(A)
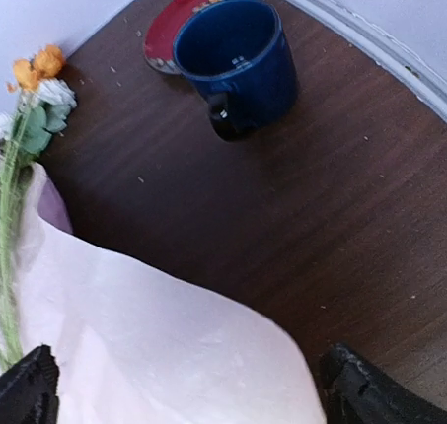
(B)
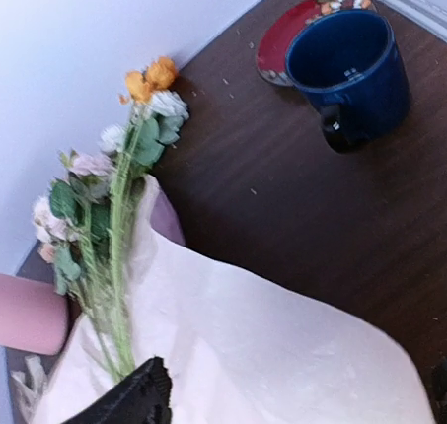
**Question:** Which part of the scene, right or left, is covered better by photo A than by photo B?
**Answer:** right

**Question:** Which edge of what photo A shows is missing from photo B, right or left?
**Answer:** right

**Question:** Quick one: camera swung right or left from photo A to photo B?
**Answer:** left

